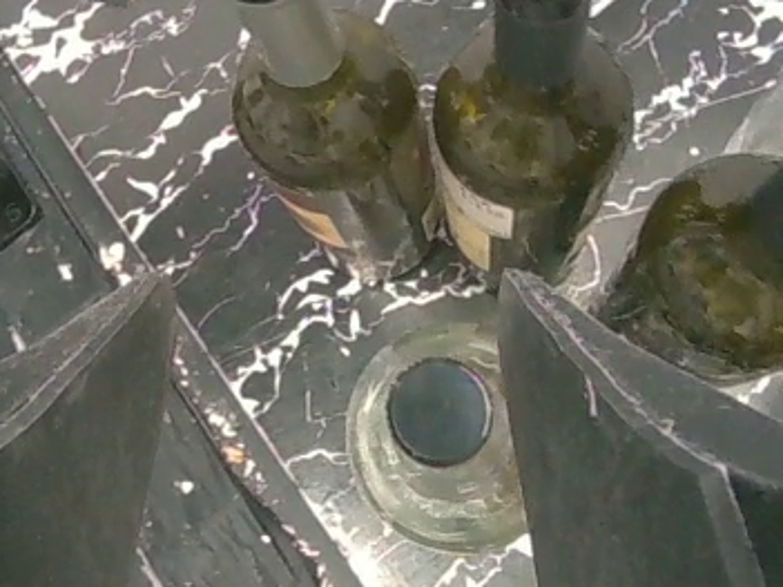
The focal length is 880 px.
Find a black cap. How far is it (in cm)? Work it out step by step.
Pixel: (438, 405)
Edge pixels: (439, 358), (439, 467)
Span in pixels = 467 − 358 = 109 px
Actual span ≈ 2.8 cm
Depth = focal length × actual span / span in pixels = 880 × 2.8 / 109 = 22.6 cm
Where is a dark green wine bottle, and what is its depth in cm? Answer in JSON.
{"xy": [746, 275], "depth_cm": 26.6}
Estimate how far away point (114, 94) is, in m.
0.567
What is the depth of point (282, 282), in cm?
50.9
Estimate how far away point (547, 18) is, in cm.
23.0
